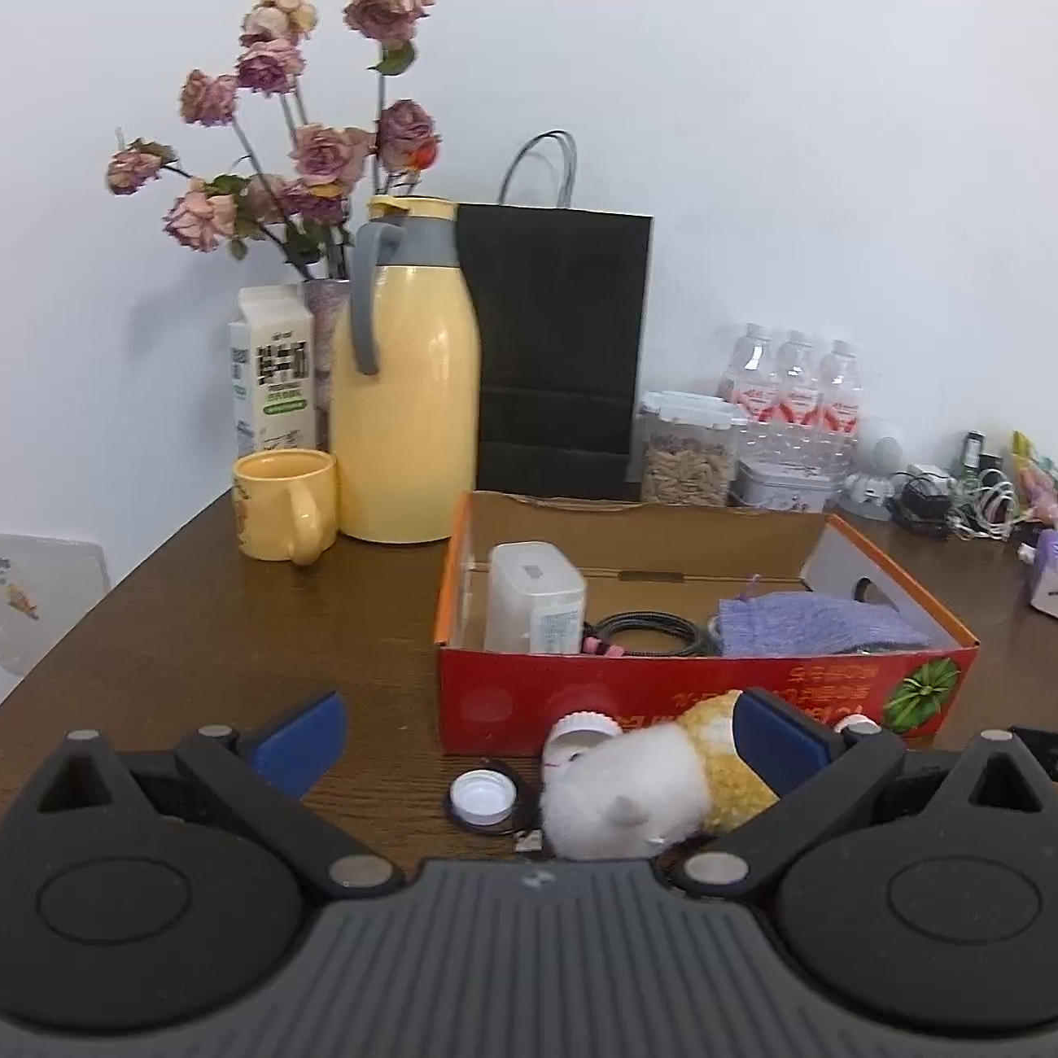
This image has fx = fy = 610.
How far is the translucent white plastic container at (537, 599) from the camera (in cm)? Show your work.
True size ≈ 5.4 cm
Opposite edges: (488, 595), (585, 602)
Apparent size = √((585 - 488)² + (602 - 595)²) = 97 px
Depth = focal length · true size / apparent size = 610 · 5.4 / 97 = 34.0 cm
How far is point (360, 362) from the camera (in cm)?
46.6
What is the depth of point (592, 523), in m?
0.501
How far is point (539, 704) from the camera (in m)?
0.294
